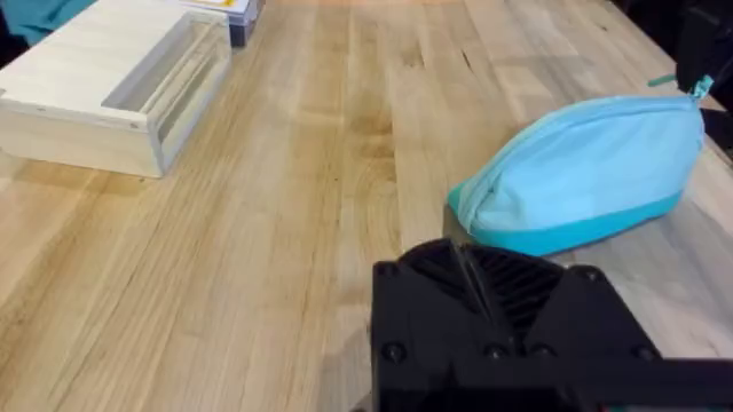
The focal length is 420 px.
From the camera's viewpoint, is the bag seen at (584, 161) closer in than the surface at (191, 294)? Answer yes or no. no
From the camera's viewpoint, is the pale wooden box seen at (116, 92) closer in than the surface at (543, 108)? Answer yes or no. yes
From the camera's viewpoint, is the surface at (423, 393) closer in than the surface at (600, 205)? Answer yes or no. yes
